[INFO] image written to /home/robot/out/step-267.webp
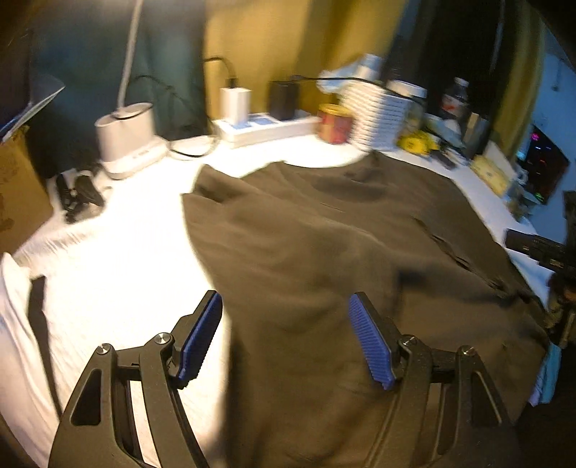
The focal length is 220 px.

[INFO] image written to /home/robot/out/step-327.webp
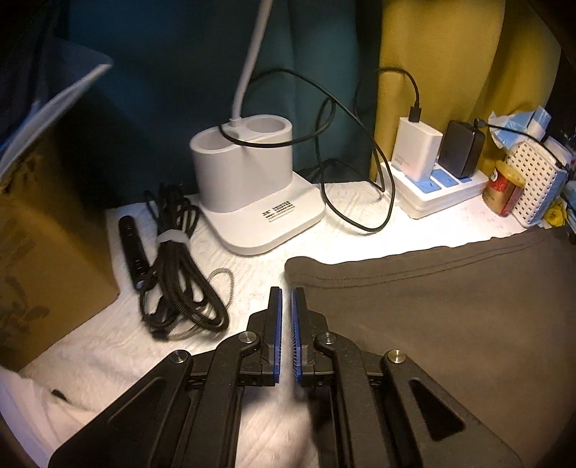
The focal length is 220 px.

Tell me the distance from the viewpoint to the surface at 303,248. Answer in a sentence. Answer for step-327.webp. From where the picture was taken, the surface at 303,248 is about 176 mm away.
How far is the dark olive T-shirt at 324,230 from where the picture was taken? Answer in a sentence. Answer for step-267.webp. The estimated depth of the dark olive T-shirt at 324,230 from the camera is 164 mm.
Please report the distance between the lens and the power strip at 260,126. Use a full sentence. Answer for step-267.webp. The distance from the camera to the power strip at 260,126 comes out to 302 mm.
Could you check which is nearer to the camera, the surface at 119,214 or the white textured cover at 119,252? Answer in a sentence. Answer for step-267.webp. Of the surface at 119,214 and the white textured cover at 119,252, nearest the camera position is the white textured cover at 119,252.
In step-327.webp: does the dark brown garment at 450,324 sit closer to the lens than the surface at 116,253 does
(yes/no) Yes.
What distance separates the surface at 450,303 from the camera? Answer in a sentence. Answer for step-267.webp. The distance between the lens and the surface at 450,303 is 177 mm.
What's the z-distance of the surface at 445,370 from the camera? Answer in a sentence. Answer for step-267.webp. Relative to the camera, the surface at 445,370 sits at a depth of 52 mm.
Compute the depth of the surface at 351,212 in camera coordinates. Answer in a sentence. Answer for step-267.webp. The estimated depth of the surface at 351,212 from the camera is 228 mm.
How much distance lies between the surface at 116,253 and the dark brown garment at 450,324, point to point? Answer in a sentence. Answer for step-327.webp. distance from the surface at 116,253 to the dark brown garment at 450,324 is roughly 291 mm
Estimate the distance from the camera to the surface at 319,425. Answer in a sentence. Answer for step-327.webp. In camera coordinates, the surface at 319,425 has a depth of 90 mm.
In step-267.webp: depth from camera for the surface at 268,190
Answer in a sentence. By my estimate, the surface at 268,190 is 226 mm from the camera.
